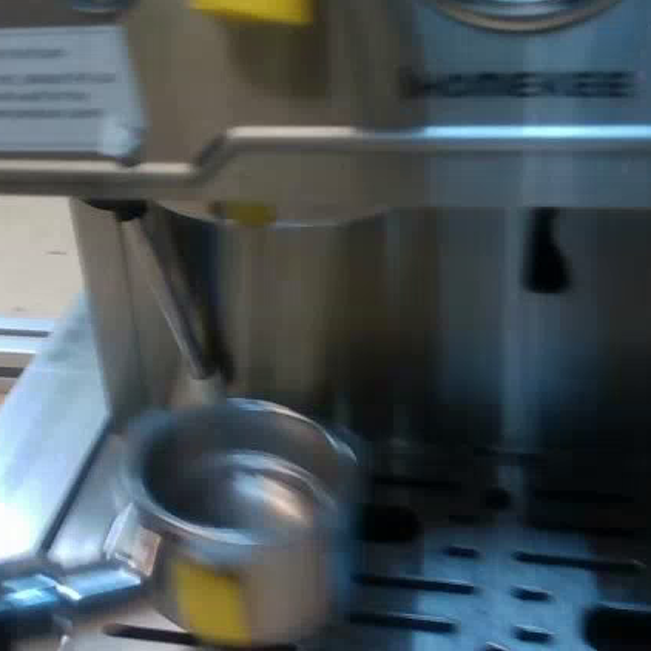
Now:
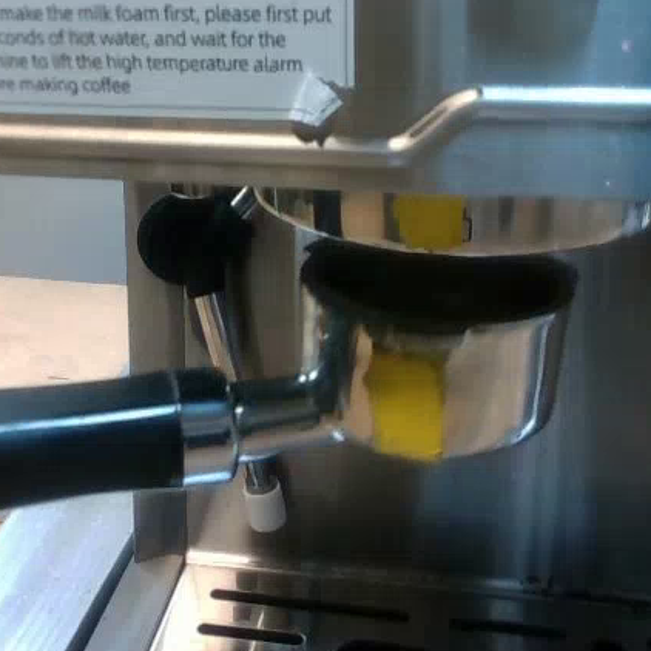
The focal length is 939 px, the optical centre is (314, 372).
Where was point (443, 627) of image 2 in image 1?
[357, 482]
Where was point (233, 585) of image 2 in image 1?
hidden
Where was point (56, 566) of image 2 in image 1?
[42, 440]
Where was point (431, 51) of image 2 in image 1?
[201, 99]
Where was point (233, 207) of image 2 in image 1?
hidden
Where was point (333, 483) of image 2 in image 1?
[264, 367]
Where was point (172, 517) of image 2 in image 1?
[135, 397]
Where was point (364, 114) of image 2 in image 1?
[160, 146]
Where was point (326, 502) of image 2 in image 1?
[259, 382]
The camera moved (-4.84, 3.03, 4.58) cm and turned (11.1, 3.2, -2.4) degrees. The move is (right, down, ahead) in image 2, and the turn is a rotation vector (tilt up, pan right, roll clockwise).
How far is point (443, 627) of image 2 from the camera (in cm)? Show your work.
Same point in image 1: (357, 482)
Lens distortion: small
Without the rotation = (357, 482) rotated by (-11.1, -3.2, 2.4) degrees = (296, 674)
Parallax in x = 296 - 443 = -147 px
Pixels from centre = 296 - 314 = -18 px
Depth = (focal length * move right - pixels from centre * move ahead) / parallax = (939 * (-4.84) - (-18) * 4.58) / (-147) = (-4544.76 - (-82.44)) / (-147) = -4462.32 / (-147) = 30.4 cm
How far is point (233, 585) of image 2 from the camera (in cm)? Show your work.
Same point in image 1: hidden, so can't triangulate
Depth by eye ≈ 32.2 cm
